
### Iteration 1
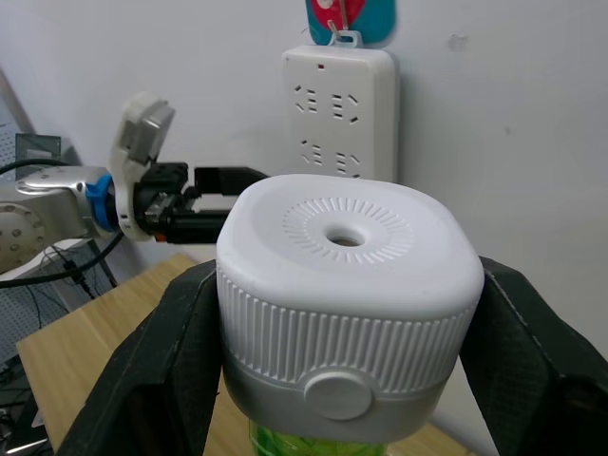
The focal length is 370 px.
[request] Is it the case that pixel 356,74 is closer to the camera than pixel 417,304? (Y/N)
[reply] N
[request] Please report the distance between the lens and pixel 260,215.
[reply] Approximately 8.5 centimeters
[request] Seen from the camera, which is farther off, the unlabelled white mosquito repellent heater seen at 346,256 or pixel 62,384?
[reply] Pixel 62,384

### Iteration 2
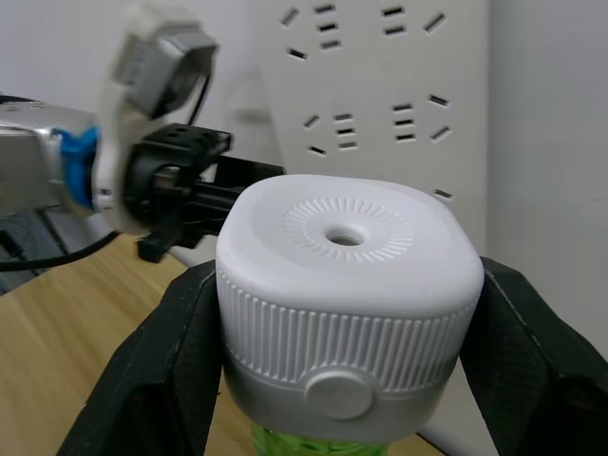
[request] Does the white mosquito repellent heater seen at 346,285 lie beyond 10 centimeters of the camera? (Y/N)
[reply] N

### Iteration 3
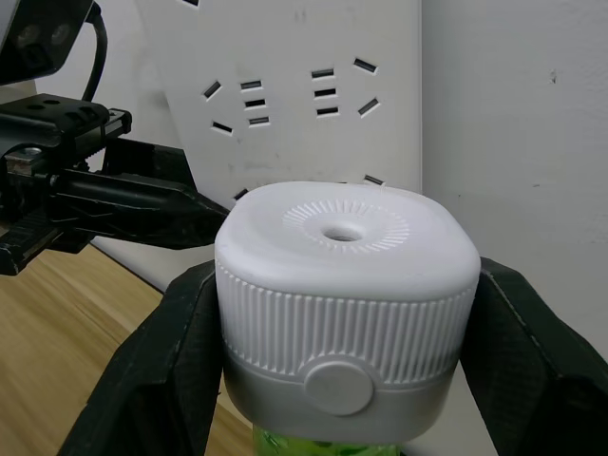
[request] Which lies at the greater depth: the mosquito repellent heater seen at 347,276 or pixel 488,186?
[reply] Pixel 488,186
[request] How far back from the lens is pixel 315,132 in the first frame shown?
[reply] Approximately 27.3 centimeters
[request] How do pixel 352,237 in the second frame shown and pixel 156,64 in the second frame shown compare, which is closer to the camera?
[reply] Pixel 352,237 in the second frame shown

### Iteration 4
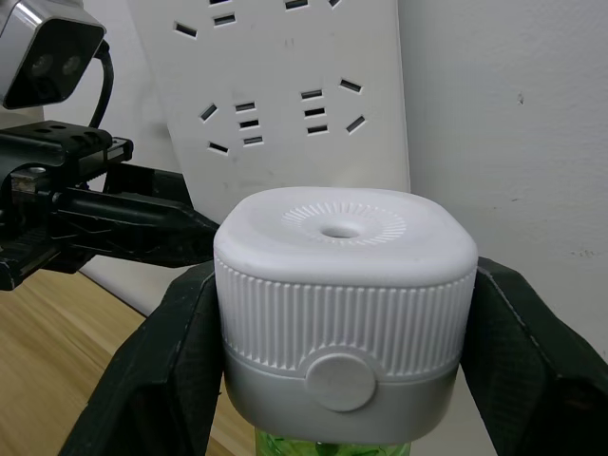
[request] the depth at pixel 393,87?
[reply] Approximately 11.9 centimeters
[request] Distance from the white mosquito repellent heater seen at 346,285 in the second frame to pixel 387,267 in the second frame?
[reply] Approximately 1.1 centimeters
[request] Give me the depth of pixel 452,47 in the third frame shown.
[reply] Approximately 13.5 centimeters
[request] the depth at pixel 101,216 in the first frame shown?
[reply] Approximately 28.5 centimeters
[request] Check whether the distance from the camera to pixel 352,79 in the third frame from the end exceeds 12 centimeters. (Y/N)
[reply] Y
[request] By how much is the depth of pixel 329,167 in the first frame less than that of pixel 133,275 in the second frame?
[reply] 27.2 centimeters
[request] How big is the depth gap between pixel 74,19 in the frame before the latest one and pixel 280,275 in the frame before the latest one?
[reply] Approximately 7.3 centimeters
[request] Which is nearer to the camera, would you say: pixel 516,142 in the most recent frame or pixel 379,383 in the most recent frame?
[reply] Pixel 379,383 in the most recent frame
